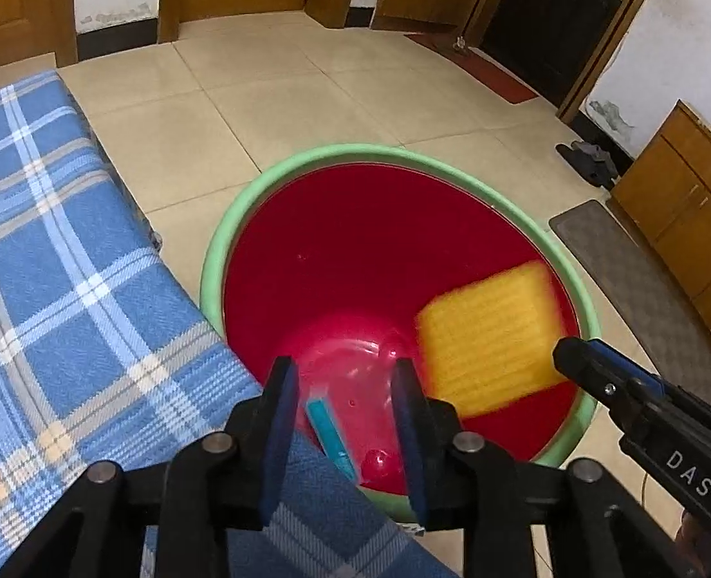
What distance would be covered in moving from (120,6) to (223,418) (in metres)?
1.687

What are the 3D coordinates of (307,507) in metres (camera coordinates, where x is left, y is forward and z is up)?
(0.016, 0.122, -0.076)

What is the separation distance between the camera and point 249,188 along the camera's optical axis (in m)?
0.226

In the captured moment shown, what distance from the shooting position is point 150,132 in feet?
3.230

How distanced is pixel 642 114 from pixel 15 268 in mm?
2311

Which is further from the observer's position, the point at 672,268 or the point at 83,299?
the point at 672,268

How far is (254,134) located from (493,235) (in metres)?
0.980

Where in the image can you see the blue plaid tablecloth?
[8,253]

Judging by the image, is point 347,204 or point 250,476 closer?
point 250,476

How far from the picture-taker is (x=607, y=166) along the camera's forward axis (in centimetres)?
155.4

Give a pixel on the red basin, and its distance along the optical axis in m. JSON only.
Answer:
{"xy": [580, 286], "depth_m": 0.242}

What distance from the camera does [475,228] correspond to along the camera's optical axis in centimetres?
30.6

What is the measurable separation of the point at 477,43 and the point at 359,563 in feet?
9.309

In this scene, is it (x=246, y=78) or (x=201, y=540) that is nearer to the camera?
(x=201, y=540)

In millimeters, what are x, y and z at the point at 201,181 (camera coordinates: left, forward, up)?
(396, 933, 273)

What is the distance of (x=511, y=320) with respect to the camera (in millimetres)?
203

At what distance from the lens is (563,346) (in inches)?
6.61

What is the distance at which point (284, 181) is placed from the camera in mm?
242

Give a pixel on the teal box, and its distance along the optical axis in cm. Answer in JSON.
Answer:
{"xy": [329, 437], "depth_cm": 37.7}

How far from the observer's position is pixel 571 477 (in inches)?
2.58
